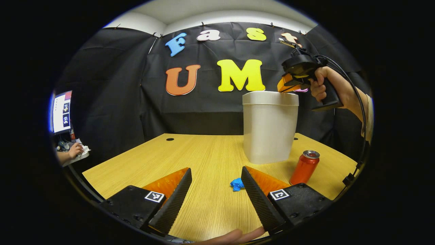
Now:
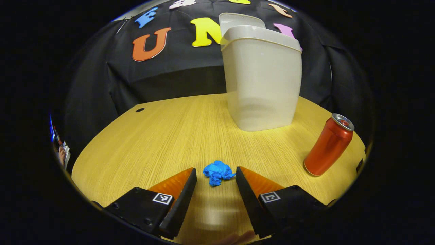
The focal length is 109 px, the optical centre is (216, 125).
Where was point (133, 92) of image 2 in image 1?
[162, 121]
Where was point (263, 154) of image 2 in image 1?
hidden
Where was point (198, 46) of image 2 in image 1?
[223, 91]
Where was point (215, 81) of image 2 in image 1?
[235, 124]
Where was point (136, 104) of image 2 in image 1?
[164, 133]
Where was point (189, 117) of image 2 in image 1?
[215, 152]
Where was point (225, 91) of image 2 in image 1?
[242, 133]
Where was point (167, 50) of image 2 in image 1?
[197, 90]
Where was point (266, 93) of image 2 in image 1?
[270, 139]
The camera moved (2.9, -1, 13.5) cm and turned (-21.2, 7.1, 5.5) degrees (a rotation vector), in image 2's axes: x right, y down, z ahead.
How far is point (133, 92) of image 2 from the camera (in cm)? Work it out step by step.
In image 1: (162, 121)
Lens distortion: too large to triangulate
Depth ≈ 55.5 cm
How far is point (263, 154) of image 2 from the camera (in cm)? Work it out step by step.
In image 1: hidden, so can't triangulate
Depth ≈ 17.6 cm
